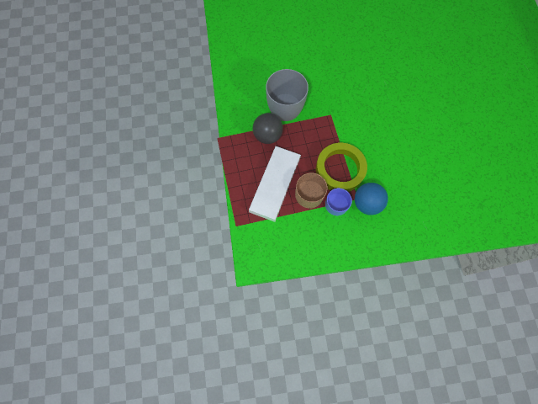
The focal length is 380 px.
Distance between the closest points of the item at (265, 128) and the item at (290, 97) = 0.3 inches
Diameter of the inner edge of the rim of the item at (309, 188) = 2.4 inches
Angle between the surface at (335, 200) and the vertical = 90 degrees
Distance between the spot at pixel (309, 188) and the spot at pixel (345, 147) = 4.8 inches
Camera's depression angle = 72 degrees
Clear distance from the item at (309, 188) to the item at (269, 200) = 0.6 inches
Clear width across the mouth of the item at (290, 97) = 3.4 inches
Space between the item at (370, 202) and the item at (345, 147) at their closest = 0.4 inches
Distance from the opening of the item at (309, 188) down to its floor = 1.5 inches
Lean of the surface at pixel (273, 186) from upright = 90 degrees
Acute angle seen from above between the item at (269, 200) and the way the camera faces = 20 degrees
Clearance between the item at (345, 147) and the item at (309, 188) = 0.2 inches
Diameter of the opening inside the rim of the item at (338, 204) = 1.9 inches
